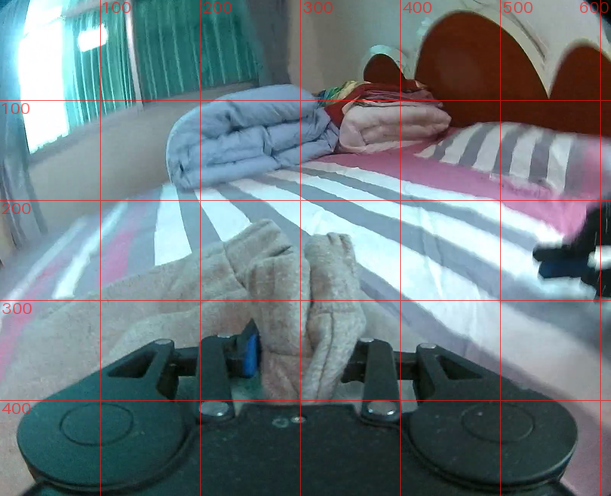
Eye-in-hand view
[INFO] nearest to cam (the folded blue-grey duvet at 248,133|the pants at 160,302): the pants
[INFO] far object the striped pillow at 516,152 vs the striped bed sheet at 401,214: the striped pillow
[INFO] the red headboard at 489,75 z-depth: 752 mm
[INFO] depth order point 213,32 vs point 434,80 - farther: point 213,32
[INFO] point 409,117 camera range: 910 mm
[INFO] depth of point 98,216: 829 mm
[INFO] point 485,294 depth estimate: 182 mm
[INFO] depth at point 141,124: 1298 mm
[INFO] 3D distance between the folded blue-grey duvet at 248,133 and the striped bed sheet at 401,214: 604 mm
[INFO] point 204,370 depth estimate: 76 mm
